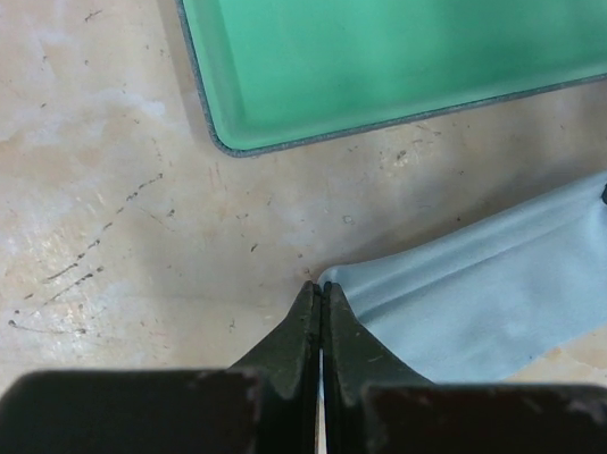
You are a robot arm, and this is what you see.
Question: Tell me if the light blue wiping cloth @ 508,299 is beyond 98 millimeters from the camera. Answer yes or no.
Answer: yes

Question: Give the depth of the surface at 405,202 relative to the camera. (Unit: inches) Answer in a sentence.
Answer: The surface at 405,202 has a depth from the camera of 6.0 inches.

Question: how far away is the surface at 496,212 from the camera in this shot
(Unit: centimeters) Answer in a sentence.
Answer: The surface at 496,212 lies at roughly 15.6 centimeters from the camera.

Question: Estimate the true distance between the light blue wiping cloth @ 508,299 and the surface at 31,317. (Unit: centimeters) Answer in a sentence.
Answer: Going straight from the light blue wiping cloth @ 508,299 to the surface at 31,317 covers 16.2 centimeters.

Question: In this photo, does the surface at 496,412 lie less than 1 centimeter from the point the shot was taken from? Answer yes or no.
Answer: no

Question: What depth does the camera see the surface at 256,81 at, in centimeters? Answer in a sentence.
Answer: The distance between the lens and the surface at 256,81 is 14.2 centimeters.

